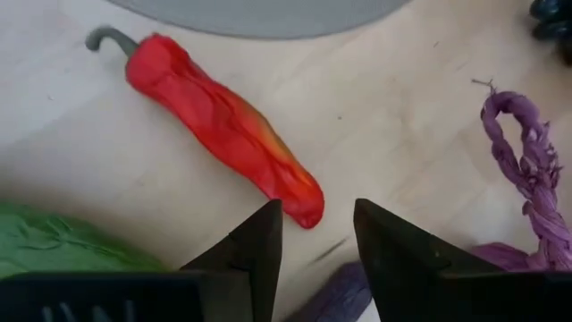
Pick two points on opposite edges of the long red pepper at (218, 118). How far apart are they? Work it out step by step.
Physical span ≈ 15.4 cm
Edge pixels: (110, 26), (323, 208)
Span in the image = √((323 − 110)² + (208 − 26)²) = 280 px
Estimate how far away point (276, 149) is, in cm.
15.0
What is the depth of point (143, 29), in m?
0.159
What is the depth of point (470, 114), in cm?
23.9
